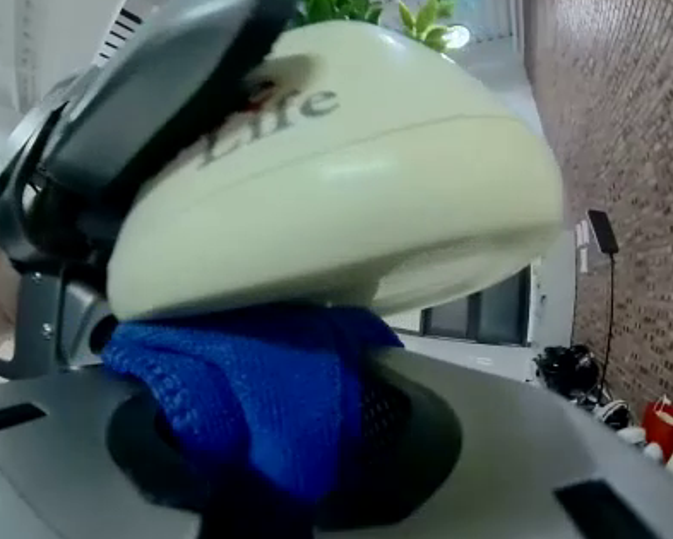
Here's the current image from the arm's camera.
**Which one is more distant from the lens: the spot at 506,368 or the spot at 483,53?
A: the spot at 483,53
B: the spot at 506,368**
A: the spot at 483,53

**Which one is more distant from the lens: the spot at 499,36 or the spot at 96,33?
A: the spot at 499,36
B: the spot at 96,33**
A: the spot at 499,36

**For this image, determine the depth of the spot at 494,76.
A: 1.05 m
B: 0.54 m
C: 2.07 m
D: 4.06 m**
D: 4.06 m

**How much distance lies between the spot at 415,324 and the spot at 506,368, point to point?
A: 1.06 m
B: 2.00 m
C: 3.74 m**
B: 2.00 m

